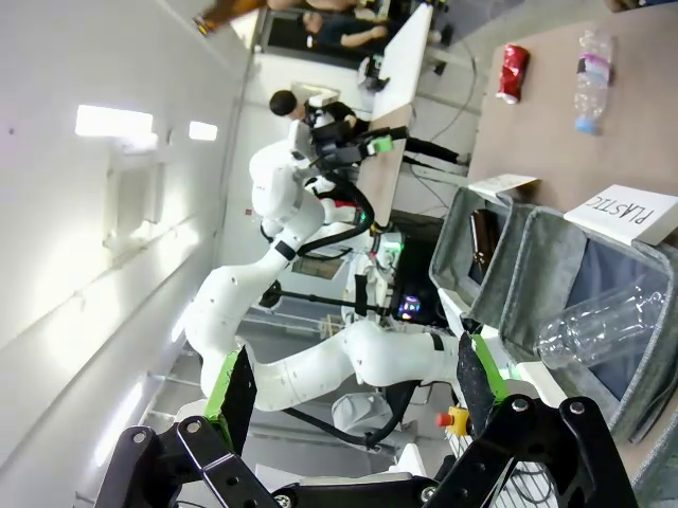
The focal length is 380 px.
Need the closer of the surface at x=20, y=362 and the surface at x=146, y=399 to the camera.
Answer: the surface at x=20, y=362
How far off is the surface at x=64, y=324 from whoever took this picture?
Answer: 1.89m
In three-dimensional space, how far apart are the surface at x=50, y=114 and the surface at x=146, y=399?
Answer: 2.65m
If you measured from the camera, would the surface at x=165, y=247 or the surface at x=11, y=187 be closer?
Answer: the surface at x=11, y=187
